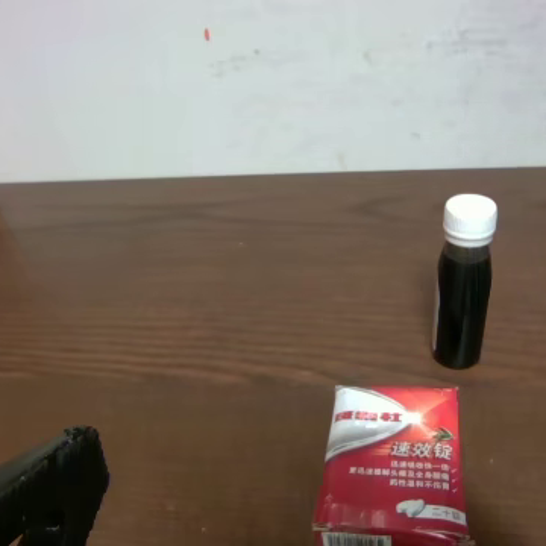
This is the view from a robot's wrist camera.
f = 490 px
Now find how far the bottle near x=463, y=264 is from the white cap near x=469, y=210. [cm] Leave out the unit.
3.4
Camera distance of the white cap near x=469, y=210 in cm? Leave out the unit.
27.4
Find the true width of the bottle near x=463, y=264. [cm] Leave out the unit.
3.1
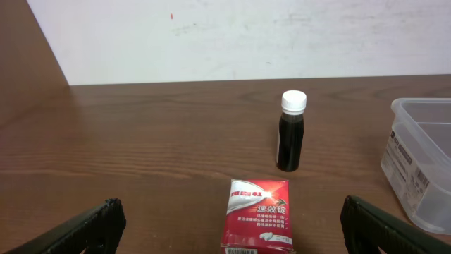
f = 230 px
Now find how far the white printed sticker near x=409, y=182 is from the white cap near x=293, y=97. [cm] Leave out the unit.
15.3
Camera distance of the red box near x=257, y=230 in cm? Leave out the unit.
19.6
